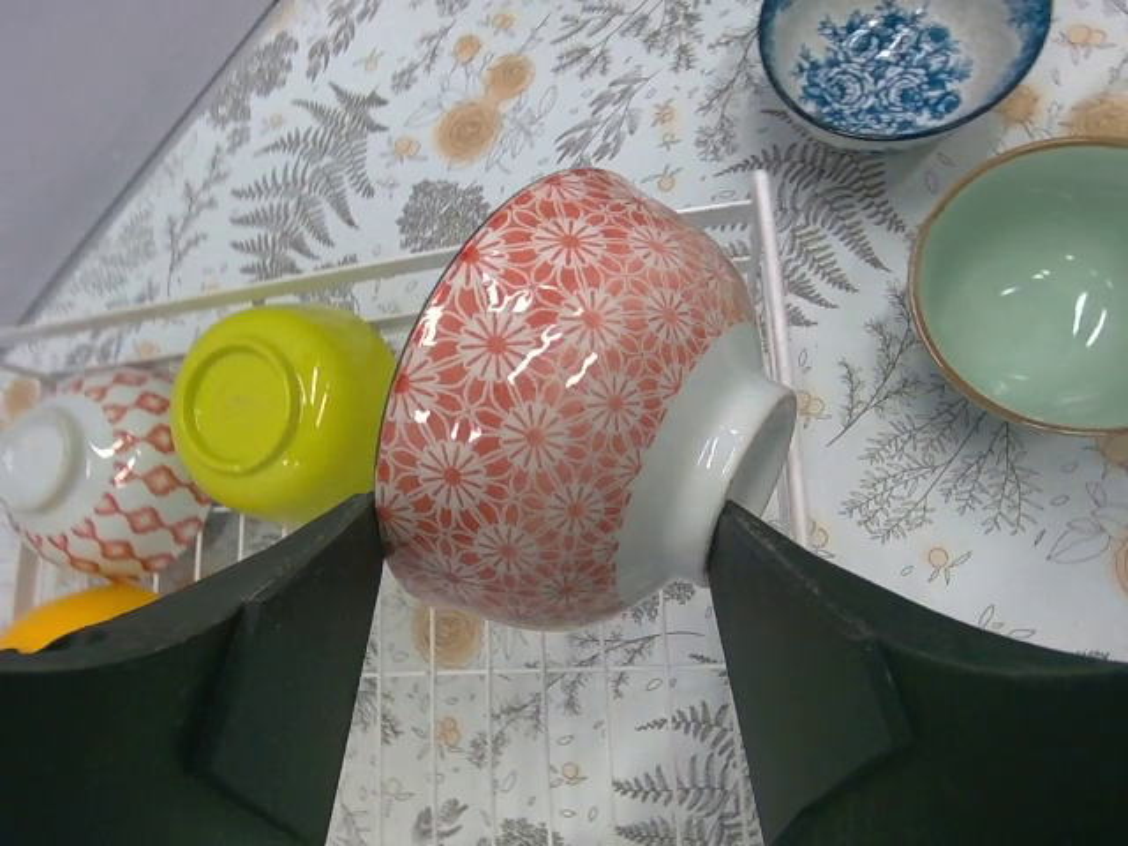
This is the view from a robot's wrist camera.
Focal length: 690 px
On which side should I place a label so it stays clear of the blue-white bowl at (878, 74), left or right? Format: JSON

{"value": "left"}

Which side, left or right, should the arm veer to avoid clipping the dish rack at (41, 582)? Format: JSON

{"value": "right"}

